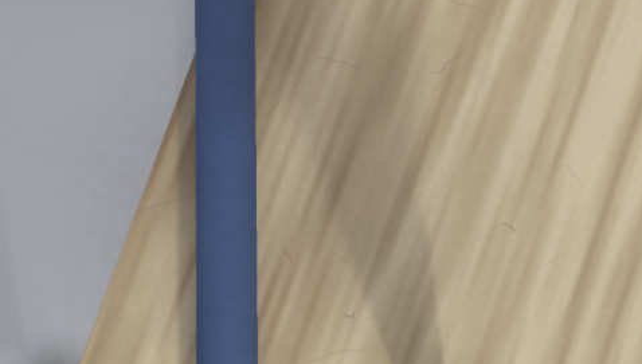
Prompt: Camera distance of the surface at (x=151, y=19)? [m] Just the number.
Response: 0.18

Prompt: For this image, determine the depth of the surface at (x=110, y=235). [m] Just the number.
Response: 0.18

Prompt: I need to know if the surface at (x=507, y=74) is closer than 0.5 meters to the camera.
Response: Yes

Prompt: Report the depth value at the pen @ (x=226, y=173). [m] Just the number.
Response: 0.17

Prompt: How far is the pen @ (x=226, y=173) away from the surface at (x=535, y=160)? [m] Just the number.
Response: 0.05

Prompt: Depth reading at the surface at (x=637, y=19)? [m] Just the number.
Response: 0.18

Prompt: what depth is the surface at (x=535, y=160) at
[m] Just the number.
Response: 0.18

